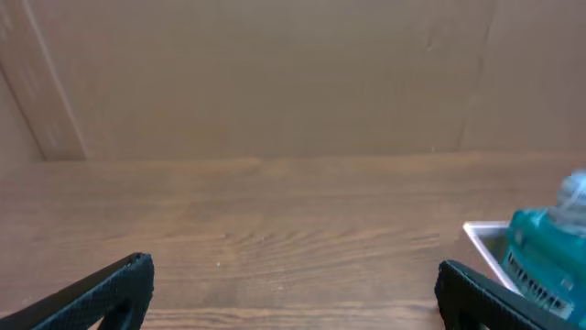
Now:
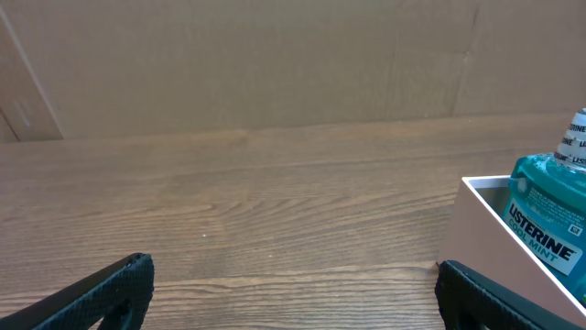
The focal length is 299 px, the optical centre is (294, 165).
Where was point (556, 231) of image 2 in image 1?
[549, 284]
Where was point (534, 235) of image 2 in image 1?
[529, 286]
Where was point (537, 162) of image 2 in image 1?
[531, 218]
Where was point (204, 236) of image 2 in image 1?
[218, 264]
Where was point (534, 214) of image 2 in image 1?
[529, 266]
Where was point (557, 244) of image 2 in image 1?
[550, 296]
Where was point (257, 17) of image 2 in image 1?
[275, 56]
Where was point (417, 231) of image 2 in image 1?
[421, 269]
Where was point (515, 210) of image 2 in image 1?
[513, 260]
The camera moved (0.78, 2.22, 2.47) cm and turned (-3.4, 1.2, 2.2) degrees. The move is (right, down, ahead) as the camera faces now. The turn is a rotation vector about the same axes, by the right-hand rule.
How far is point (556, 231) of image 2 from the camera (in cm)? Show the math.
In image 1: (549, 284)
Lens distortion: small
Corrected for the turn = (549, 284) rotated by (3.4, -1.2, -2.2) degrees = (537, 253)
Parallax in y = 253 - 231 = 22 px
Pixels from centre = 253 - 165 = 88 px
Depth = (focal length × move down - pixels from centre × move ahead) / parallax = (299 × 2.22 - 88 × 2.47) / 22 = (663.78 - 217.36) / 22 = 446.42 / 22 = 20.3 cm
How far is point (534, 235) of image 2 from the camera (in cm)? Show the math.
In image 1: (529, 286)
Lens distortion: small
Corrected for the turn = (529, 286) rotated by (3.4, -1.2, -2.2) degrees = (518, 256)
Parallax in y = 256 - 235 = 21 px
Pixels from centre = 256 - 165 = 91 px
Depth = (focal length × move down - pixels from centre × move ahead) / parallax = (299 × 2.22 - 91 × 2.47) / 21 = (663.78 - 224.77) / 21 = 439.01 / 21 = 20.9 cm
